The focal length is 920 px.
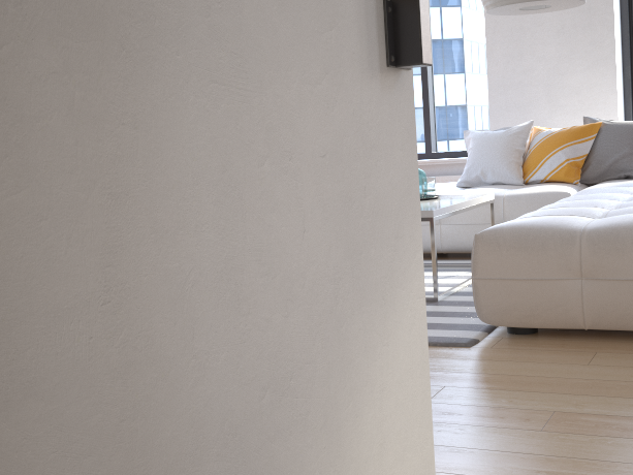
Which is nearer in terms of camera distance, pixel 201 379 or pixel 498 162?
pixel 201 379

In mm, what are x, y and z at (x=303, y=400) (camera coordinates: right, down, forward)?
(-19, 232, 1316)

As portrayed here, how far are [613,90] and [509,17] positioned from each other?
1.01 meters

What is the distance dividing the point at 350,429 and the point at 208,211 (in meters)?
0.53

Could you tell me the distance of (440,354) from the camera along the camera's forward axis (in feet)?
10.9

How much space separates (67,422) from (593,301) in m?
2.78

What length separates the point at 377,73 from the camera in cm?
159

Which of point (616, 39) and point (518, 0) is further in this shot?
point (616, 39)

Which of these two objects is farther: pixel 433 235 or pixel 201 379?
pixel 433 235

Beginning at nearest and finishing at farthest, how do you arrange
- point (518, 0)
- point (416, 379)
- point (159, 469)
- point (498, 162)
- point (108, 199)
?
point (108, 199) < point (159, 469) < point (416, 379) < point (518, 0) < point (498, 162)

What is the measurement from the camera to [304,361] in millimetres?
1321

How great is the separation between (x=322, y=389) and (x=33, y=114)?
69 centimetres

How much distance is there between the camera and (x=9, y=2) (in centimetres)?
81

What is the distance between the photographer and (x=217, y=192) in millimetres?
1116

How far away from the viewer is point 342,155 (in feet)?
4.76

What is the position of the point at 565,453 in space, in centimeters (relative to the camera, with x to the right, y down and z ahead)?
(60, 52, 224)

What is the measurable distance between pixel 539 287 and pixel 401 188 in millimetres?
1883

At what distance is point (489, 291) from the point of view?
351 centimetres

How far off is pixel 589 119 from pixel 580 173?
0.45m

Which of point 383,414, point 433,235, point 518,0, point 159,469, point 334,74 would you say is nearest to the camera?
point 159,469

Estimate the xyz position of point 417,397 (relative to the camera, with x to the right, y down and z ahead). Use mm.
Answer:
(191, 302, 1746)

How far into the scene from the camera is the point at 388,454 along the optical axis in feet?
5.28

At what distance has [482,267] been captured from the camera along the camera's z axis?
351 centimetres
